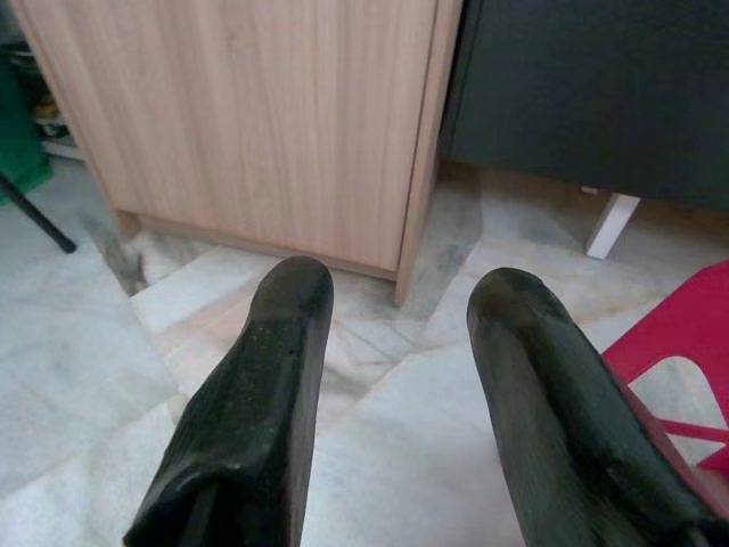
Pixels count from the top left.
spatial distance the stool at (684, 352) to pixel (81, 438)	72.6 cm
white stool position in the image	Not in view
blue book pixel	Not in view
